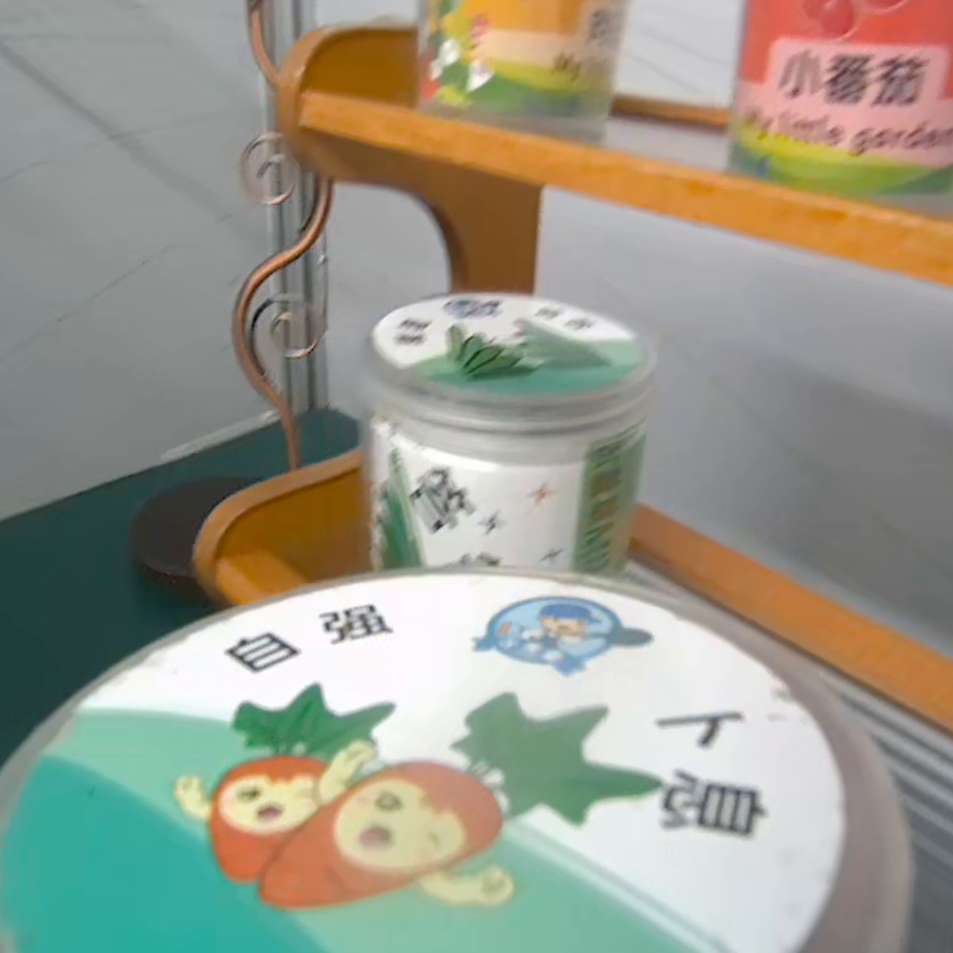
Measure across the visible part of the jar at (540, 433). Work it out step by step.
Real size ≈ 7.4 cm
Edge pixels: (369, 429), (643, 436)
Apparent size = √((643 − 369)² + (436 − 429)²) = 274 px
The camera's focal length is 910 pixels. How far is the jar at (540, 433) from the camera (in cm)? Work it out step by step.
Distance from the camera = focal length × real size ÷ apparent size = 910 × 7.4 ÷ 274 = 24.6 cm
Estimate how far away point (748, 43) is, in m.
0.191
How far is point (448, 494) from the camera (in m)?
0.241
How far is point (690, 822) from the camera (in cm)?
7.9
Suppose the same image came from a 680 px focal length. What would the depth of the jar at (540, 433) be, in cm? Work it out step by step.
Distance from the camera = focal length × real size ÷ apparent size = 680 × 7.4 ÷ 274 = 18.4 cm
